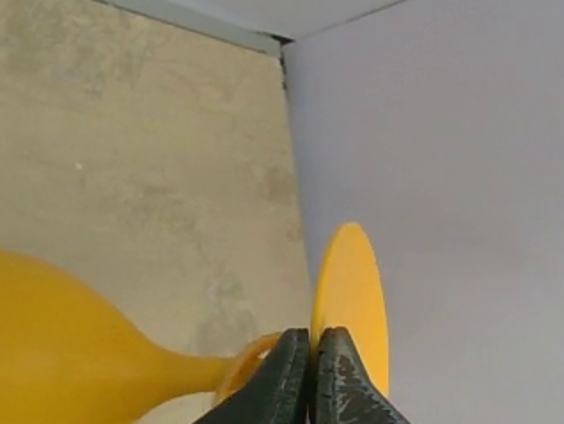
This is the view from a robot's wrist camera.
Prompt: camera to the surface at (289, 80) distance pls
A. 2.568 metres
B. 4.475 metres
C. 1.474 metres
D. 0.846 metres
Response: D.

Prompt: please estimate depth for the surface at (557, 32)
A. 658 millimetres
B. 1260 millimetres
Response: A.

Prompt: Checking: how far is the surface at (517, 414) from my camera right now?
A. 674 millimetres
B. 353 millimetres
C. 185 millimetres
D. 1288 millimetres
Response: A.

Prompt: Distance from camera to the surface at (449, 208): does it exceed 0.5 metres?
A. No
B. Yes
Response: B.

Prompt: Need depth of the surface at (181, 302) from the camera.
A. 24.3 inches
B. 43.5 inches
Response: A.

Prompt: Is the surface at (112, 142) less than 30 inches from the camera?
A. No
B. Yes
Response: B.

